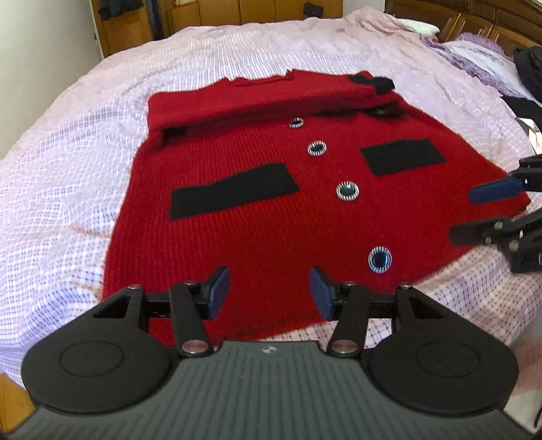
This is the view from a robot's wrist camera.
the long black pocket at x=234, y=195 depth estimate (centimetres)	23
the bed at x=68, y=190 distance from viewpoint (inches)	10
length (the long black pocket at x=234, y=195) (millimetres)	119
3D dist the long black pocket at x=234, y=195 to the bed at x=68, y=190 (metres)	0.25
